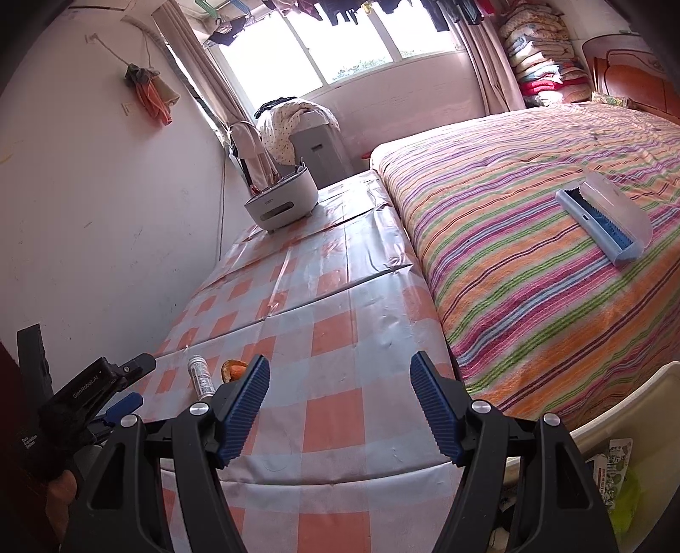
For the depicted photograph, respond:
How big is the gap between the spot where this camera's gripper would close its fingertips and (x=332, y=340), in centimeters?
16.0

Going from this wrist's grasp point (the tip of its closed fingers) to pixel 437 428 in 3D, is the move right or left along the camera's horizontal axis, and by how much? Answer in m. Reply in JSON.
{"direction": "right", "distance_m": 0.034}

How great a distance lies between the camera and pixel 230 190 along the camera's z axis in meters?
1.309

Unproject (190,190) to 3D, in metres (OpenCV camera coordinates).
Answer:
(-0.688, -0.453, 0.994)

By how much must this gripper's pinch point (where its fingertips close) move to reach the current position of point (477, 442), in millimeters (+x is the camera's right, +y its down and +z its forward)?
(39, 9, -69)

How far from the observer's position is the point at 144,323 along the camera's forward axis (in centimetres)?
63.9

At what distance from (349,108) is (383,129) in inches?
15.32

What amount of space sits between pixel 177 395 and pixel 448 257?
17.73 inches

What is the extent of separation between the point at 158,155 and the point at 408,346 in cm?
121.2

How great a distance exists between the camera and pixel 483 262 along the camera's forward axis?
0.267 meters

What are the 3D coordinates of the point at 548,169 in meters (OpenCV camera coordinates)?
(0.390, -0.226, 0.334)

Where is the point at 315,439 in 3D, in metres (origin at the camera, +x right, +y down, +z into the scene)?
(-0.021, 0.127, 0.196)

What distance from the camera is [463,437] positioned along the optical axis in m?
0.067

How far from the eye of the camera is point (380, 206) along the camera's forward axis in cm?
52.1

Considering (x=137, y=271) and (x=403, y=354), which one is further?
(x=137, y=271)

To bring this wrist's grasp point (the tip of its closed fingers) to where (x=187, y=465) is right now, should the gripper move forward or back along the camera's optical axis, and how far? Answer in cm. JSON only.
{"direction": "back", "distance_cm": 8.0}

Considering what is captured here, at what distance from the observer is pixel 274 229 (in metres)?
0.756

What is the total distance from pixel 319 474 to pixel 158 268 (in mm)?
879

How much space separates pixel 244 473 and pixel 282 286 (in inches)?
12.26

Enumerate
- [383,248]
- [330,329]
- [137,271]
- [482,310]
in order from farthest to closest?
[137,271] → [383,248] → [330,329] → [482,310]

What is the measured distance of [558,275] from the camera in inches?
7.52

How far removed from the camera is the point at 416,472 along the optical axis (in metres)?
0.141

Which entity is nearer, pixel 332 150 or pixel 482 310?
pixel 482 310

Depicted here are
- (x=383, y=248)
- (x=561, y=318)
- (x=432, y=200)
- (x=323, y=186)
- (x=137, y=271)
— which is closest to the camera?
(x=561, y=318)

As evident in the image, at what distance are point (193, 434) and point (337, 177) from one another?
2104 millimetres

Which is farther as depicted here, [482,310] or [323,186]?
[323,186]

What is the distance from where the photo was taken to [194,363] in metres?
0.324
